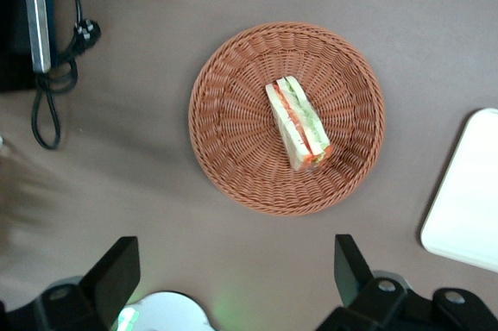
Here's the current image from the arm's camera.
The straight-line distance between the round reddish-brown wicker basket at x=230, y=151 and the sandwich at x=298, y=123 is 149 mm.
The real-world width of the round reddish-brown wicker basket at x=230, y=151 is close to 291 mm.
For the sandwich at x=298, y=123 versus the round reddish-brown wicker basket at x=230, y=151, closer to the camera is the sandwich.
